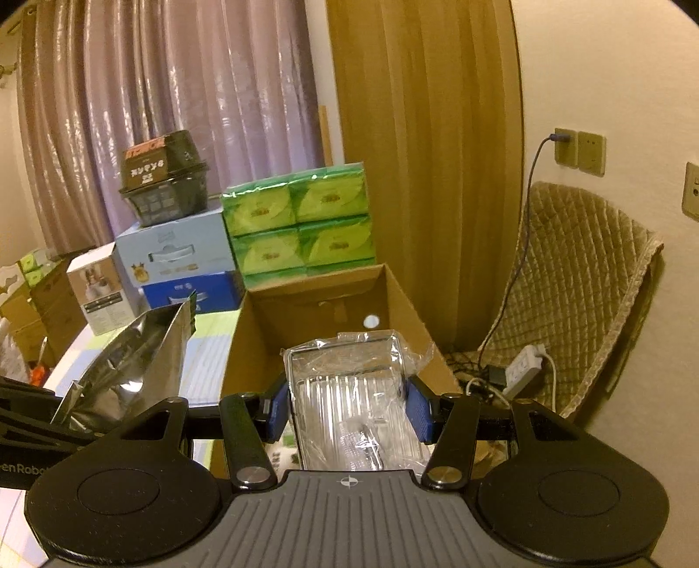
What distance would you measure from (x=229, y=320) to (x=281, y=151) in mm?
1081

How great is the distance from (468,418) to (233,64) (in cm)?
169.3

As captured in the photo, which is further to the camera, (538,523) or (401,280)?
(401,280)

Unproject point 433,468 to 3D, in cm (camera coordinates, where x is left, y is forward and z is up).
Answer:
(-1.7, 5.9, -3.4)

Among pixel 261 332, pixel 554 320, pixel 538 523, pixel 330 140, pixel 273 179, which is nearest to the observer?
pixel 538 523

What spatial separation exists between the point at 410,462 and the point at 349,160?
0.728 m

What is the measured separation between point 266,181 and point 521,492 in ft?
1.945

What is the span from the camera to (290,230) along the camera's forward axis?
1.895 feet

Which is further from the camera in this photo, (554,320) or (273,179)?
(554,320)

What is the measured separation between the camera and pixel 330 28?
21.69 inches

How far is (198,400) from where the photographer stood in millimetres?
458

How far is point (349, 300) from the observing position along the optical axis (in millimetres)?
498

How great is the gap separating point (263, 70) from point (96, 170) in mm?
1034

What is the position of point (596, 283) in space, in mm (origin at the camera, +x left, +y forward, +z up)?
(-493, 512, 38)

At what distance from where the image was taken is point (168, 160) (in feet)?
1.677

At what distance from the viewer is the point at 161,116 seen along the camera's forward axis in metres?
1.221

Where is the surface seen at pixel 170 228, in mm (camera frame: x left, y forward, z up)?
(354, 572, 148)

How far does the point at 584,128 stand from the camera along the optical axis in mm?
497

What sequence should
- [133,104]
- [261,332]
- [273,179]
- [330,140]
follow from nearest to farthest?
[261,332], [273,179], [330,140], [133,104]

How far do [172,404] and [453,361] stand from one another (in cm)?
90.4

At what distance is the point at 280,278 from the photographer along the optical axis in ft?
2.046

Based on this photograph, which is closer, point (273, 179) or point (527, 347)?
point (273, 179)

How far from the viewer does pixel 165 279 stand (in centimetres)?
62.9
